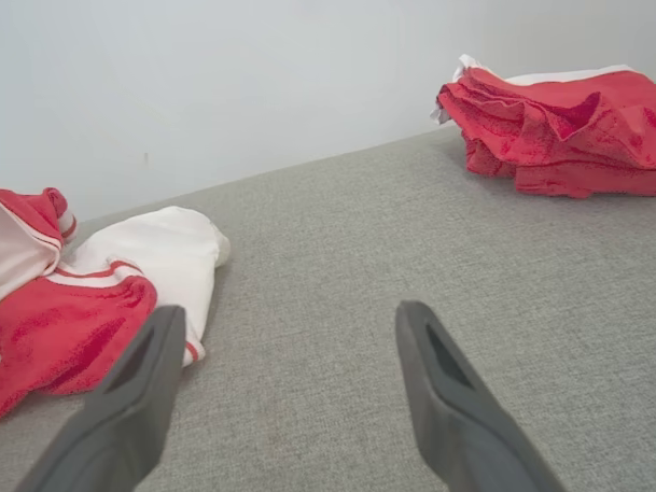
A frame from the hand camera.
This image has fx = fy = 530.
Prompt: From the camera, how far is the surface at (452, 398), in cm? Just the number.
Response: 8.6

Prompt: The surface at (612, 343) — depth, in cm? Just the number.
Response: 21.5

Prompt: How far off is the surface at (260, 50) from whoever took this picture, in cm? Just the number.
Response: 58.3

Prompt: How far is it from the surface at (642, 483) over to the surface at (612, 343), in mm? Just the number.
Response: 65

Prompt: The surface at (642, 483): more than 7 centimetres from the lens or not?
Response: Yep.

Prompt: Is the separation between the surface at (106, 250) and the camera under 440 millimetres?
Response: Yep.

